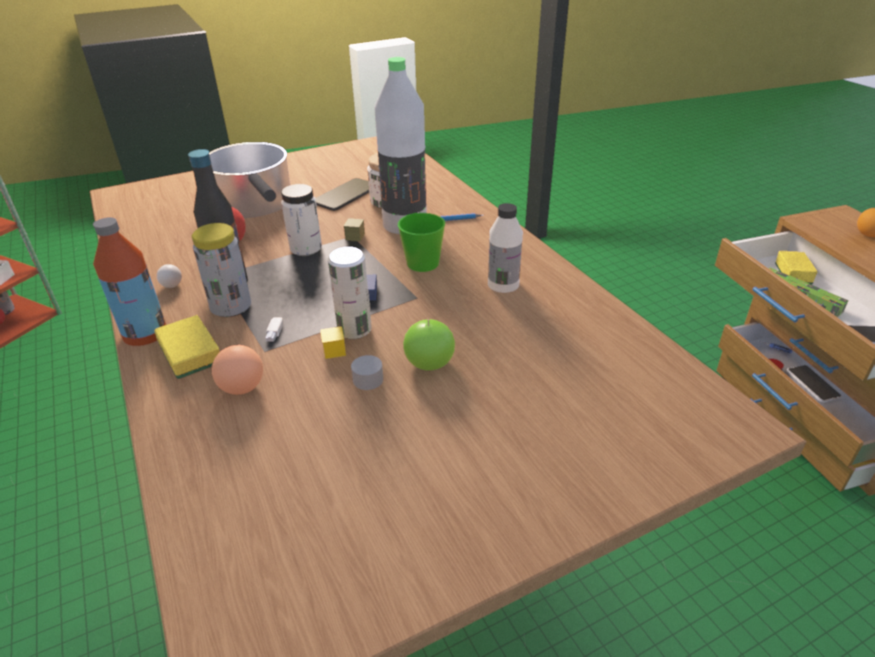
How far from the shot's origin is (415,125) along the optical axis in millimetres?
1128

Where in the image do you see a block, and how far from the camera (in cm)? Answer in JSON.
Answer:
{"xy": [333, 342], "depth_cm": 92.7}

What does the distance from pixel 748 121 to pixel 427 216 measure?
11.688 feet

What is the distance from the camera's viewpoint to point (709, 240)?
9.063 feet

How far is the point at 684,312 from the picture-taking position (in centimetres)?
234.1

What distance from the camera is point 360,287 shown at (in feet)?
3.030

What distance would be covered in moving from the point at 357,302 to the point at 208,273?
23.8cm

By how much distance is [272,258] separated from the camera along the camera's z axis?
117.6cm

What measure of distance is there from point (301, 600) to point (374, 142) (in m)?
1.247

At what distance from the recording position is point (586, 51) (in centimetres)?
390.7

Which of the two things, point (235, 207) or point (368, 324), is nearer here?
point (368, 324)

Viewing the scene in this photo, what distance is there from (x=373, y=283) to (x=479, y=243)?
0.253 meters

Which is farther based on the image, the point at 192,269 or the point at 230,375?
the point at 192,269

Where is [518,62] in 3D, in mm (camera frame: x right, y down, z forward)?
(480, -1584, 3815)

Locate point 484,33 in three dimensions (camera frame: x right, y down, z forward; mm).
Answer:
(266, -1680, 3660)

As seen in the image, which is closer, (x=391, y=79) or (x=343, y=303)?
(x=343, y=303)

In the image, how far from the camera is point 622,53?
398.4 cm

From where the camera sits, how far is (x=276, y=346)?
96.5 centimetres
